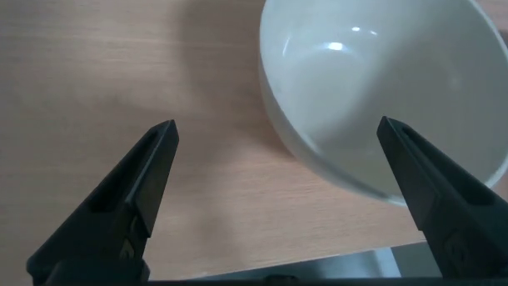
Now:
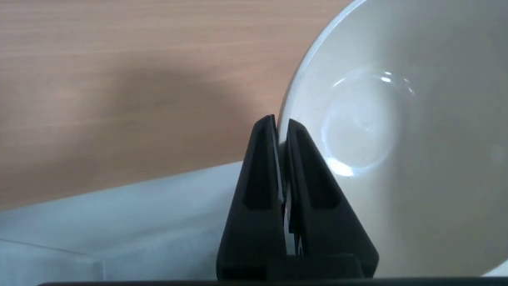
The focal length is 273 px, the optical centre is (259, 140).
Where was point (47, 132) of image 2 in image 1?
[62, 182]
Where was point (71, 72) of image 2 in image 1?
[105, 78]
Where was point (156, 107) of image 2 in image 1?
[229, 152]
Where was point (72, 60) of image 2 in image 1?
[109, 55]
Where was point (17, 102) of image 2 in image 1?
[21, 122]
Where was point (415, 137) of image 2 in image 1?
out of view
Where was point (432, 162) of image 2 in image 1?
out of view
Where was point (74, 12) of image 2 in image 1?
out of view
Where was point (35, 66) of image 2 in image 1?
[52, 60]
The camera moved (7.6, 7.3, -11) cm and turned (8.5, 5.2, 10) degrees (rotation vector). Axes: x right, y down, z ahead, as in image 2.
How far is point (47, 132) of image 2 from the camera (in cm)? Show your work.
Match in image 1: (62, 182)
Lens distortion: small
Without the rotation = (62, 182) rotated by (-8.5, -5.2, -10) degrees = (27, 270)
Disparity in y = 270 − 132 = 138 px
Pixels from centre = 270 − 140 = 130 px
Depth = (focal length × move down − pixels from centre × move ahead) / disparity = (273 × 7.3 − 130 × (-11)) / 138 = (1992.9 − (-1430)) / 138 = 3422.9 / 138 = 24.8 cm
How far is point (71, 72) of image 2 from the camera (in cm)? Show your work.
Match in image 1: (105, 78)
Lens distortion: small
Without the rotation = (105, 78) rotated by (-8.5, -5.2, -10) degrees = (68, 148)
Disparity in y = 148 − 72 = 76 px
Pixels from centre = 148 − 140 = 8 px
Depth = (focal length × move down − pixels from centre × move ahead) / disparity = (273 × 7.3 − 8 × (-11)) / 76 = (1992.9 − (-88)) / 76 = 2080.9 / 76 = 27.4 cm
